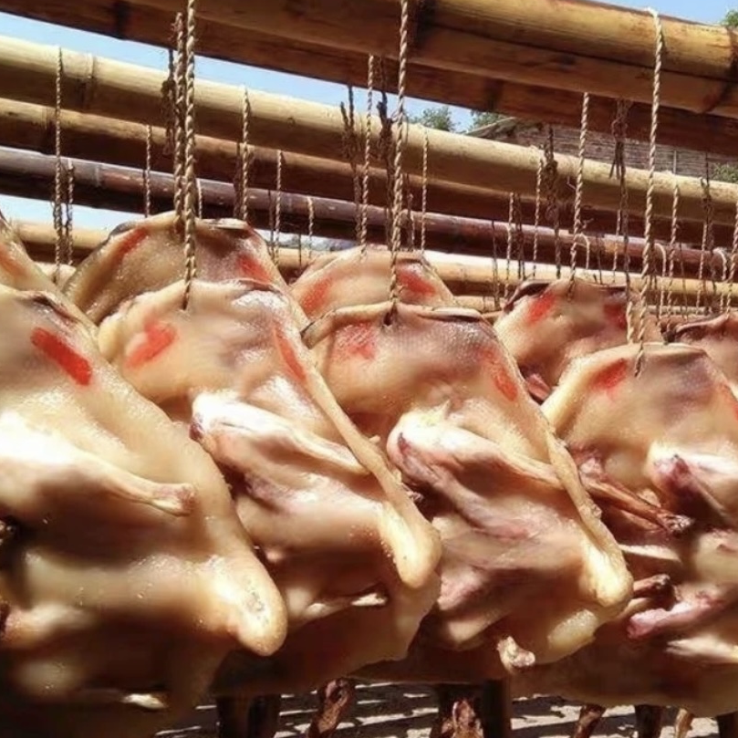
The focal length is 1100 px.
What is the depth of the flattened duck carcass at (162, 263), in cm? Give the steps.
Edges: (64, 286), (270, 253)
True size ~ 34.2 cm
Size in pixels = sqrt((270 - 64)**2 + (286 - 253)**2) = 209 px
Distance = focal length * true size / size in pixels = 1100 * 34.2 / 209 = 180.0 cm
